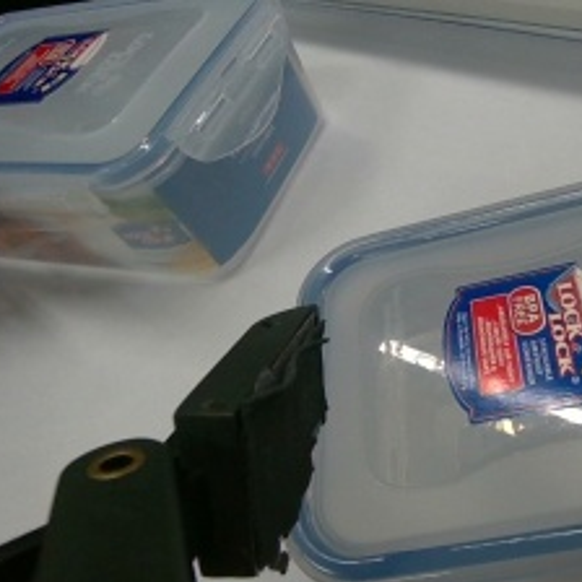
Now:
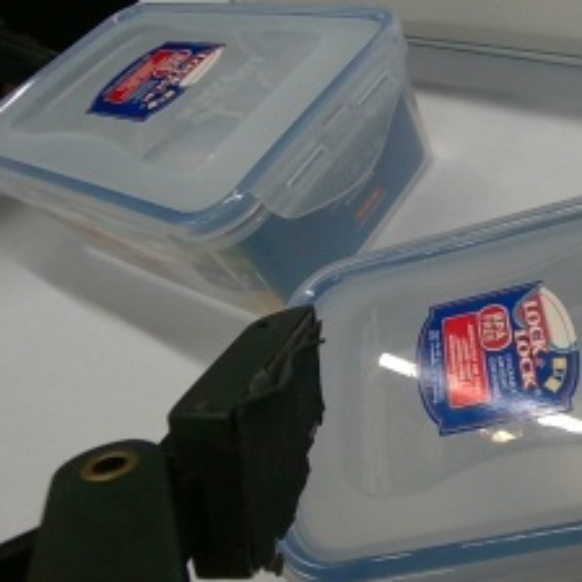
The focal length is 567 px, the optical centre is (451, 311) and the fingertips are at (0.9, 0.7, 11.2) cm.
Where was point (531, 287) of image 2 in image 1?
[564, 268]
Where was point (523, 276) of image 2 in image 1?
[555, 257]
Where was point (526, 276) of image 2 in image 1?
[557, 257]
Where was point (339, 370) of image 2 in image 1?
[356, 356]
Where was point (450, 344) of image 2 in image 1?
[479, 327]
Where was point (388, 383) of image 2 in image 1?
[411, 368]
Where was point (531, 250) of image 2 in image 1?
[562, 230]
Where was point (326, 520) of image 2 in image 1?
[348, 513]
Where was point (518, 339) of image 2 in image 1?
[552, 322]
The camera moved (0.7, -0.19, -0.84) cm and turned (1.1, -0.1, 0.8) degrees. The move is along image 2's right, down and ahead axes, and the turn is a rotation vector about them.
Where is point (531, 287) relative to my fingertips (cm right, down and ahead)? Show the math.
Same point in image 1: (564, 268)
Lens distortion: small
Corrected for the turn = (564, 268) rotated by (-1.1, 0.1, -0.8) degrees = (564, 277)
Disparity in x = 564 - 531 = 33 px
Pixels from centre = 564 - 451 = 113 px
Depth = (focal length * move right - pixels from centre * move ahead) / disparity = (567 * 0.7 - 113 * (-0.84)) / 33 = (396.9 - (-94.92)) / 33 = 491.82 / 33 = 14.9 cm
Right of the camera = (x - centre x) * depth / focal length = (531 - 451) * 14.9 / 567 = 2.1 cm
Down from the camera = (y - centre y) * depth / focal length = (287 - 311) * 14.9 / 567 = -0.6 cm
From the fingertips = (right, down, depth) - fingertips = (2.1, -0.6, 14.9) - (0.9, 0.7, 11.2) = (1.2, -1.3, 3.7) cm
Between the fingers? no
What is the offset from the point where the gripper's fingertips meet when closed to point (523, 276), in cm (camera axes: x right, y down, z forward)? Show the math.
Same point in image 1: (555, 257)
Lens distortion: small
Corrected for the turn = (555, 257) rotated by (-1.1, 0.1, -0.8) degrees = (555, 266)
Disparity in x = 555 - 523 = 32 px
Pixels from centre = 555 - 451 = 104 px
Depth = (focal length * move right - pixels from centre * move ahead) / disparity = (567 * 0.7 - 104 * (-0.84)) / 32 = (396.9 - (-87.36)) / 32 = 484.26 / 32 = 15.1 cm
Right of the camera = (x - centre x) * depth / focal length = (523 - 451) * 15.1 / 567 = 1.9 cm
Down from the camera = (y - centre y) * depth / focal length = (276 - 311) * 15.1 / 567 = -0.9 cm
From the fingertips = (right, down, depth) - fingertips = (1.9, -0.9, 15.1) - (0.9, 0.7, 11.2) = (1.0, -1.6, 3.9) cm
Between the fingers? no
